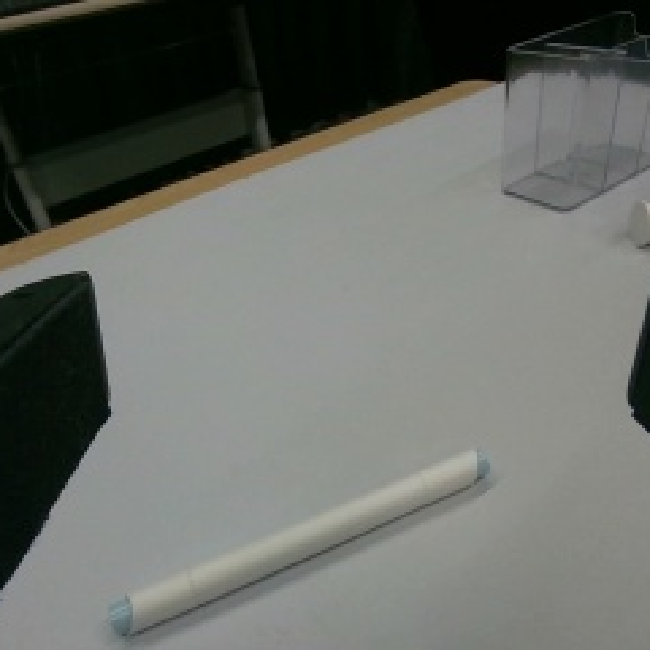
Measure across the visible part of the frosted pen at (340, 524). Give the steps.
Physical span ~ 14.6 cm
Edge pixels: (111, 622), (485, 464)
Apparent span = sqrt((485 - 111)**2 + (622 - 464)**2) = 406 px
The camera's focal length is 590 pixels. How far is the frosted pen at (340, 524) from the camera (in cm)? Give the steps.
Depth = focal length * physical span / apparent span = 590 * 14.6 / 406 = 21.2 cm
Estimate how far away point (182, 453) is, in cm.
26.7
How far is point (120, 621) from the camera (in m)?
0.196
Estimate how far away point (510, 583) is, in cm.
19.9
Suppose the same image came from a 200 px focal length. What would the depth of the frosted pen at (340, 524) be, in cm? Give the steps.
Depth = focal length * physical span / apparent span = 200 * 14.6 / 406 = 7.2 cm
